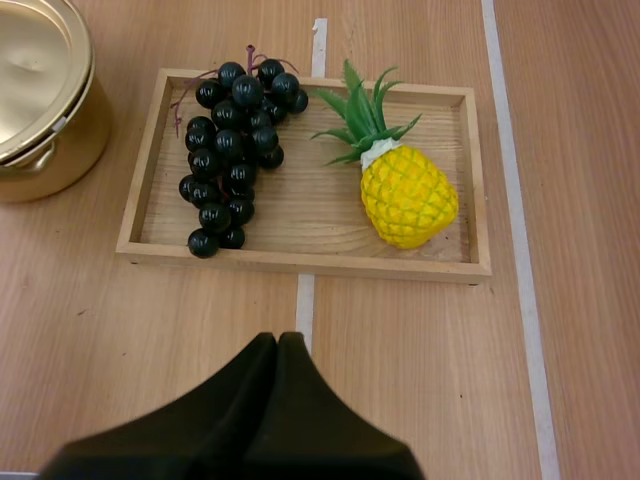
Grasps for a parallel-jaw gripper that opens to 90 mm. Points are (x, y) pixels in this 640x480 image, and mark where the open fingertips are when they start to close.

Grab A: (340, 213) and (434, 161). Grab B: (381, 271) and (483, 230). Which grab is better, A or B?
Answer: A

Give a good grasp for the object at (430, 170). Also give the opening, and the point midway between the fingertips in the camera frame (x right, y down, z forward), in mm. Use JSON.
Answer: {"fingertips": [[341, 202], [446, 171]], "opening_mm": 81, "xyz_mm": [50, -40, 275]}

